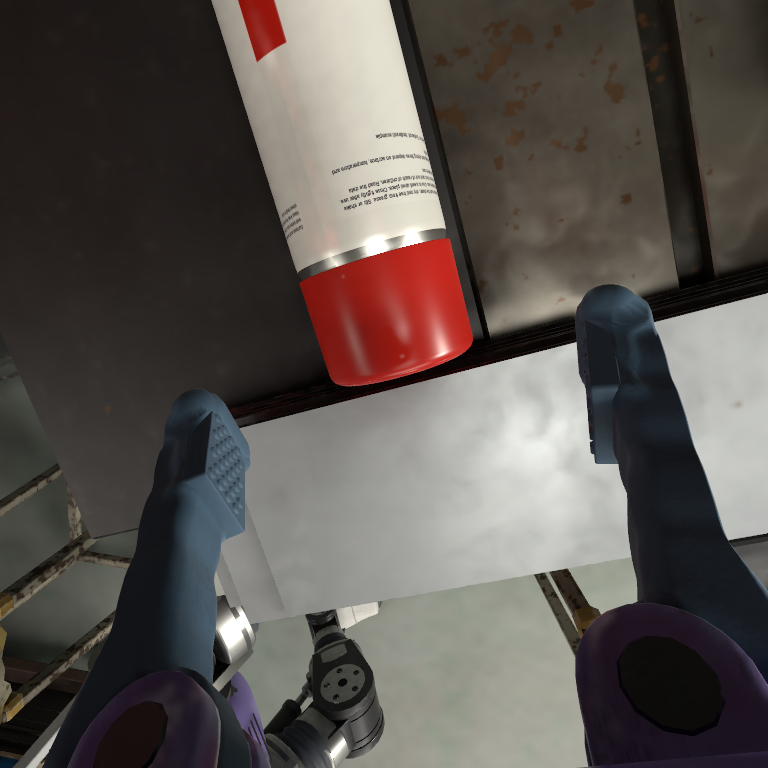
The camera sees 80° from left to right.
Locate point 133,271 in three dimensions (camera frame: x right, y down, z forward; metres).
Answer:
(-0.131, -0.059, 0.241)

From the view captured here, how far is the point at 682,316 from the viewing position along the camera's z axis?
0.18 meters

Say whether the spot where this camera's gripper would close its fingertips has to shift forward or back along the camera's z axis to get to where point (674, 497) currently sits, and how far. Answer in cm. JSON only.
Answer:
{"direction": "back", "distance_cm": 6.8}

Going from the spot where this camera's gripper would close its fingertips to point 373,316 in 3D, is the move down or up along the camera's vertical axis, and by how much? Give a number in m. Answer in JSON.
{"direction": "up", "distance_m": 0.023}

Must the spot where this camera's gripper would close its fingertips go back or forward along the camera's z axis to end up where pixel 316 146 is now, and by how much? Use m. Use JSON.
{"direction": "forward", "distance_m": 0.021}

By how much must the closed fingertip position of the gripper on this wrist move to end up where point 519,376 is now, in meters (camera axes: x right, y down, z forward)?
(0.053, -0.002, 0.056)

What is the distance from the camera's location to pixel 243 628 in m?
0.70

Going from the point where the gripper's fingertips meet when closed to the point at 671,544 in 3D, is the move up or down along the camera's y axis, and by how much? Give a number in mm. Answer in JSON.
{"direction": "down", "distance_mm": 23}

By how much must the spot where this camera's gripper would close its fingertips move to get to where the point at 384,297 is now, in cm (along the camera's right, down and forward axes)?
(-0.3, -3.0, 2.9)

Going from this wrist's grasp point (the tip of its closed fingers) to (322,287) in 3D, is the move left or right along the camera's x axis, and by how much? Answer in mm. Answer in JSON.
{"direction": "left", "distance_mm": 27}

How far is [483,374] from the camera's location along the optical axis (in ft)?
0.63

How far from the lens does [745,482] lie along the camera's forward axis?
191 mm

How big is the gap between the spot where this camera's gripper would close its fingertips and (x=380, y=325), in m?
0.04

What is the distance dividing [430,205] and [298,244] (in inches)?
2.03

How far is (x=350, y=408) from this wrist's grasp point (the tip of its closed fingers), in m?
0.07

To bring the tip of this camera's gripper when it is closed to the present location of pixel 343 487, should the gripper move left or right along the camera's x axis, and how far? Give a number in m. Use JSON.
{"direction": "left", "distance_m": 0.022}

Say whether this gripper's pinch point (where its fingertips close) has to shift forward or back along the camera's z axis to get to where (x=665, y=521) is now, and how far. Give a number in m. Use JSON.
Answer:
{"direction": "back", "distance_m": 0.071}

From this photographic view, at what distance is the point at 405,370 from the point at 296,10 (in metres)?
0.12

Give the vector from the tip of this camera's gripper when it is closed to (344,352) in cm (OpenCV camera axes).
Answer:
(-1.9, -1.1, 4.0)

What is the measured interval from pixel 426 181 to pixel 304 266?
0.06 metres
